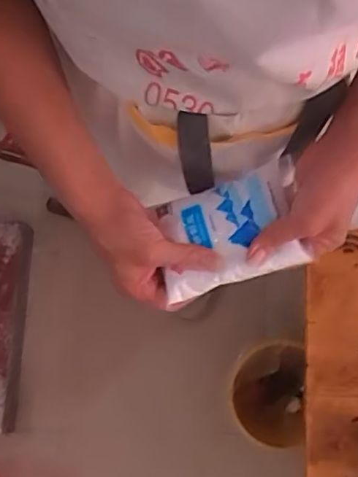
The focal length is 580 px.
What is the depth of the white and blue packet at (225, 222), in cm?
59.1
